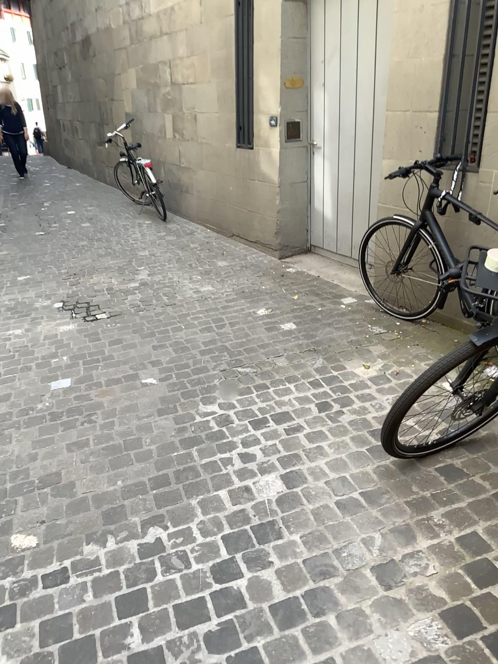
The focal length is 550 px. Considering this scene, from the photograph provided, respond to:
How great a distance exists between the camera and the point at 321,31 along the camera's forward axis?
4.49 meters

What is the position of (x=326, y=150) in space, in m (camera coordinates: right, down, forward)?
(0.68, -1.50, 4.75)

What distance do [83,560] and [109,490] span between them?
0.37 meters

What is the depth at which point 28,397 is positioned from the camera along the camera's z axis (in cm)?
303

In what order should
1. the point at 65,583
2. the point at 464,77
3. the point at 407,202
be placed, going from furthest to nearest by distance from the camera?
1. the point at 407,202
2. the point at 464,77
3. the point at 65,583

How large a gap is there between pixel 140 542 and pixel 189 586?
281 millimetres

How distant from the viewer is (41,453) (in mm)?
2531

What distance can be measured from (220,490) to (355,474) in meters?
0.55

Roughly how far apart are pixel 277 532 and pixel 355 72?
11.5ft

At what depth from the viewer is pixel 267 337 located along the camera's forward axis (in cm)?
353

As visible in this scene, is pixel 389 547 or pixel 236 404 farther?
pixel 236 404

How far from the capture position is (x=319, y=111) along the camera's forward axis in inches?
186

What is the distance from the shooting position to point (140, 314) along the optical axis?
13.3 feet

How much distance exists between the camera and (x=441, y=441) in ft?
7.29

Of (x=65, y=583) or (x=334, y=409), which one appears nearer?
(x=65, y=583)

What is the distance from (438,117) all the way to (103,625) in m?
3.13

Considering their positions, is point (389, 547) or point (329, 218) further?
point (329, 218)

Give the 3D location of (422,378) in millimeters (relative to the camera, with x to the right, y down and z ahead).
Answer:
(610, 188, 1924)

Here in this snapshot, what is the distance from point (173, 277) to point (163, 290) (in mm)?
331

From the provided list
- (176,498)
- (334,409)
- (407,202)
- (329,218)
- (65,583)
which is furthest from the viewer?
(329,218)

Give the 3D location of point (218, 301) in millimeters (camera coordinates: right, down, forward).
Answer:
(-228, -181, 4199)

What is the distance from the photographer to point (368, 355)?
3.18 metres

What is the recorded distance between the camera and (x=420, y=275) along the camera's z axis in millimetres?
3754
